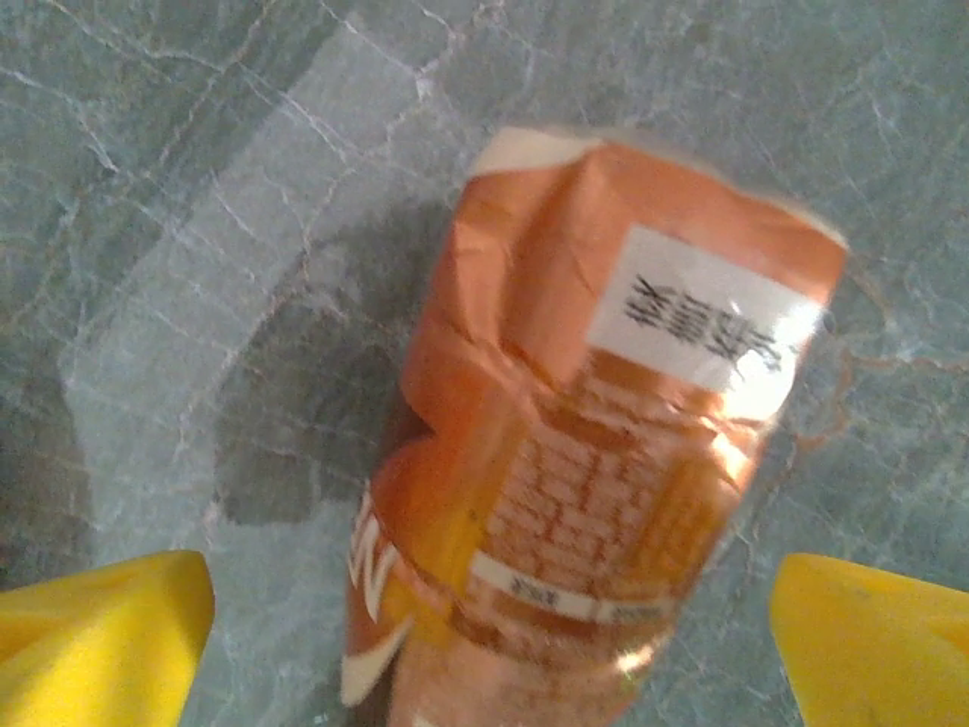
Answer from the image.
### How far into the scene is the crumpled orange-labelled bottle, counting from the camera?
6.8 centimeters.

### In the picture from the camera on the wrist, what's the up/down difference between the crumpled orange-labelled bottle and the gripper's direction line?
Up: 3.4 centimeters.

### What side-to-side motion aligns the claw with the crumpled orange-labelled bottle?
Right: 1.3 centimeters.

